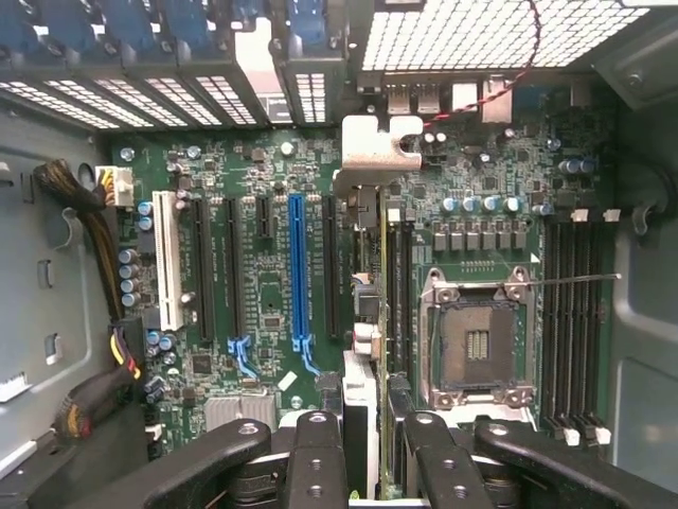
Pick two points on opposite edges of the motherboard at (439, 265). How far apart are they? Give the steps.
Real size ≈ 31.8 cm
Endpoints: (122, 281), (612, 257)
Size in the image = √((612 − 122)² + (281 − 257)²) = 491 px
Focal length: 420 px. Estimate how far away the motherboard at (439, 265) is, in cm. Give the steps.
Distance = focal length × real size ÷ size in the image = 420 × 31.8 ÷ 491 = 27.2 cm
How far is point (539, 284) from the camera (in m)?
0.274
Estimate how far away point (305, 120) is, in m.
0.247
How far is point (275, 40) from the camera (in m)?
0.152
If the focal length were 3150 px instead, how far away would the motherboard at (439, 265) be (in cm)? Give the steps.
Distance = focal length × real size ÷ size in the image = 3150 × 31.8 ÷ 491 = 204.0 cm
